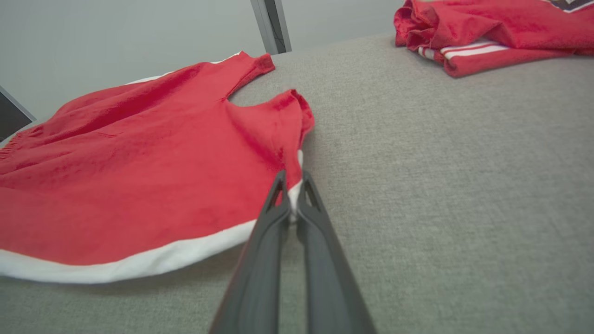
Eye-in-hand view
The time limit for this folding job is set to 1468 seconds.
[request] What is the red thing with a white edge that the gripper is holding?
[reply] A piece of clothing
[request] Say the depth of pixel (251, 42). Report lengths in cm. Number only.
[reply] 68
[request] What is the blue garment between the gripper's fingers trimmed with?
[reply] The garment is red, not blue; its trim is white.
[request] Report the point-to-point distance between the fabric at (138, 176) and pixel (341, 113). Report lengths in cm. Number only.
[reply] 18
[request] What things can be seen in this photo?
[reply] Two red and white garments and a dark two-fingered gripper are seen on a grey surface.
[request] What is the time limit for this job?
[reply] The time limit is 1468 seconds.
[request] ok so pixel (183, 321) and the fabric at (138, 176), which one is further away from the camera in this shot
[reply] fabric at (138, 176)
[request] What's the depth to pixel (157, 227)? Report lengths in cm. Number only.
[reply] 15
